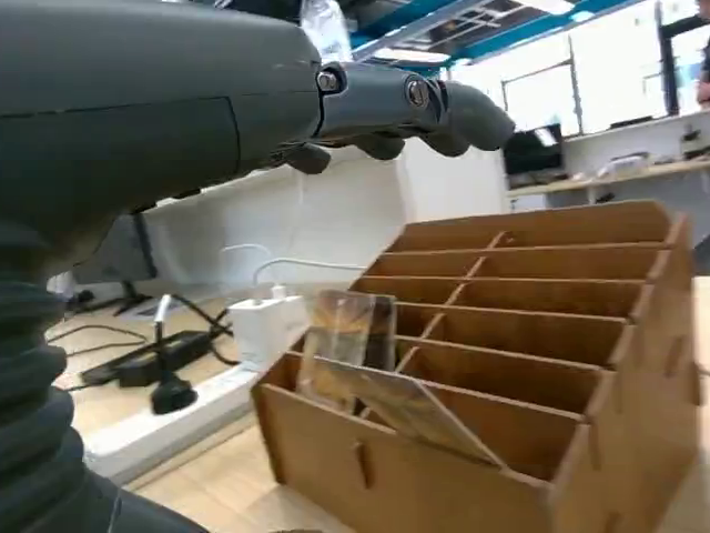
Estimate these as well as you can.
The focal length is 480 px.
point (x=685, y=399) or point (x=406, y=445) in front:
Point (x=406, y=445).
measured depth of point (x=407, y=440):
19.1 cm.
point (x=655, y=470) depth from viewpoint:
19.7 cm.
